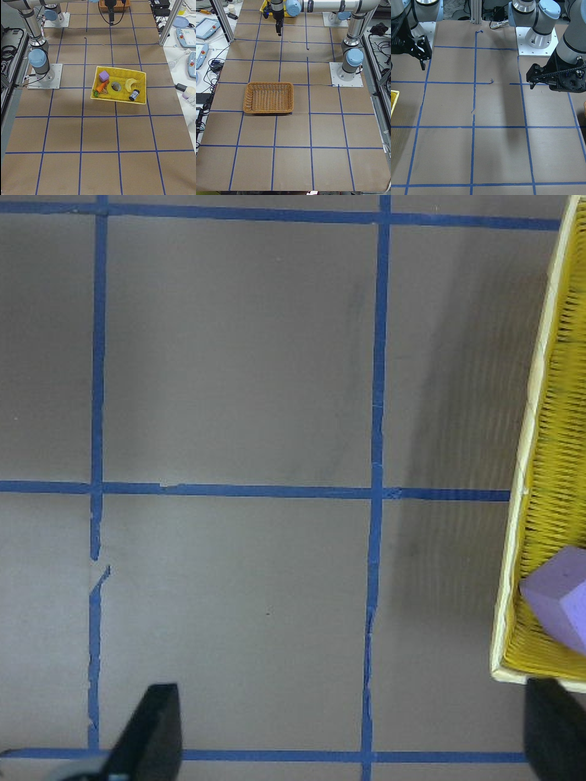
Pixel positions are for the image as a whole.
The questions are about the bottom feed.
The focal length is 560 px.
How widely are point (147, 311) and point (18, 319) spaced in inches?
4.32

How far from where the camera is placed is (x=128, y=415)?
0.494m

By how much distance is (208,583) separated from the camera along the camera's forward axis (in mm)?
502

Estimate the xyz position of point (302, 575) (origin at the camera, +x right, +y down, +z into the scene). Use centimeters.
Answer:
(0.8, 7.7, 50.1)

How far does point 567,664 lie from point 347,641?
182mm

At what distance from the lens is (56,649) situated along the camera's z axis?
1.660ft

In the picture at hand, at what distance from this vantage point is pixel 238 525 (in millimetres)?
499

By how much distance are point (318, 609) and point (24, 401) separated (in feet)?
1.025

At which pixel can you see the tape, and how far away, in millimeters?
(368, 720), 511 millimeters

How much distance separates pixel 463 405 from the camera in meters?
0.493

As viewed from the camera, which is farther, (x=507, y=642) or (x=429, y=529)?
(x=429, y=529)

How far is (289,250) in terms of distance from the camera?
1.593 feet

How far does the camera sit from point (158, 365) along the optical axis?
49.1 centimetres

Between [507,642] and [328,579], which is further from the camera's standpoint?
[328,579]

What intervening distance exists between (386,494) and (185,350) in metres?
0.215

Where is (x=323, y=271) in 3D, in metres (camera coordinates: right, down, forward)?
(0.027, -0.188, 0.486)

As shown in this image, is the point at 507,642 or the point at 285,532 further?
the point at 285,532

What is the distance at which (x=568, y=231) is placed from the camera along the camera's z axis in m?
0.422
